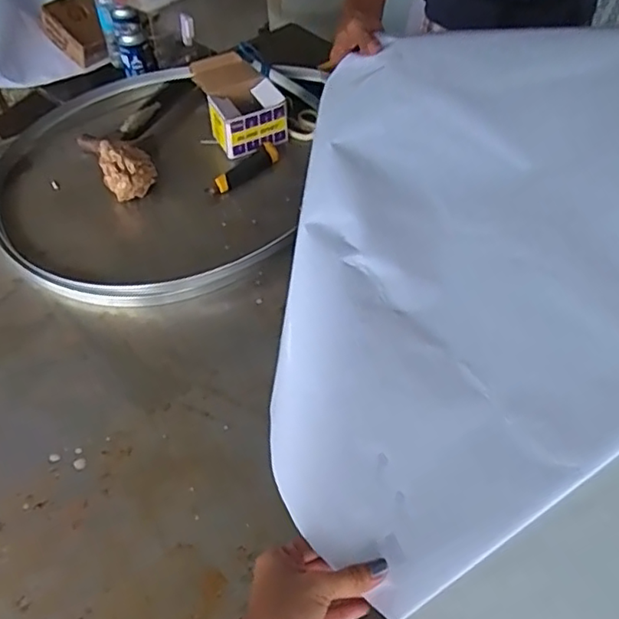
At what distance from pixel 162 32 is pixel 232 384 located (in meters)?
1.112

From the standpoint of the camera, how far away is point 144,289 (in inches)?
31.31

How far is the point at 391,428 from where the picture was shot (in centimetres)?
50.3

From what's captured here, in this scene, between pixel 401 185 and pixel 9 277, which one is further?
pixel 9 277

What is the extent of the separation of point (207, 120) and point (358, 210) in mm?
537

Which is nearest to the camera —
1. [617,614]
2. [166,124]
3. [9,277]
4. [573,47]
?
[617,614]

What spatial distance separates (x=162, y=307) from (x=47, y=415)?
0.203m

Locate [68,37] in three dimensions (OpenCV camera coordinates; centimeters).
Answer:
(-63.1, -71.2, 154.7)

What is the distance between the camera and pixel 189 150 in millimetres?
1040

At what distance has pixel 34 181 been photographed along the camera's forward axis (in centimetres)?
100.0

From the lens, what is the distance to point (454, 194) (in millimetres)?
670

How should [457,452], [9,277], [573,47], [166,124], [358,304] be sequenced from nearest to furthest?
[457,452] < [358,304] < [573,47] < [9,277] < [166,124]

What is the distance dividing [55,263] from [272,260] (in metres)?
0.322

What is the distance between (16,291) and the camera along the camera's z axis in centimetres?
85.0

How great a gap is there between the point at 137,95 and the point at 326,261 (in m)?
0.715

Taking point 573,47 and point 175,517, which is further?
point 573,47

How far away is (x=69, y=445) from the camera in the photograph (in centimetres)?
67.9

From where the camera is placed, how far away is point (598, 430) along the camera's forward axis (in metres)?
0.499

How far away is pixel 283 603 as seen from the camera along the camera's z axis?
38.5cm

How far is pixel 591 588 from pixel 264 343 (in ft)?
1.462

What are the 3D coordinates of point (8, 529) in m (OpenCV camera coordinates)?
(-0.317, 0.232, 0.623)

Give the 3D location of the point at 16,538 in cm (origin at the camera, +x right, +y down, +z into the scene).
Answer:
(-30.6, 23.9, 61.7)

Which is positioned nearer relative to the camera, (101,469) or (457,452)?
(457,452)
